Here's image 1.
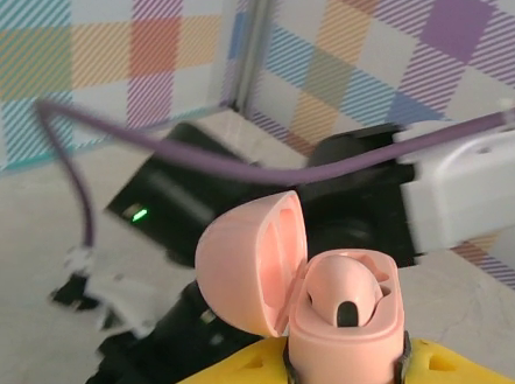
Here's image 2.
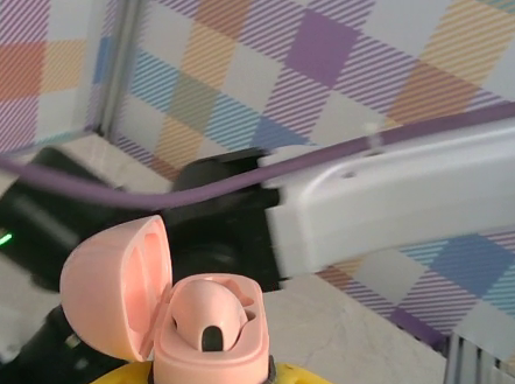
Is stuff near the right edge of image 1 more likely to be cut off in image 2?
no
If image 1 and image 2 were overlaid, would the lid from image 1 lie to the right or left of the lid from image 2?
right
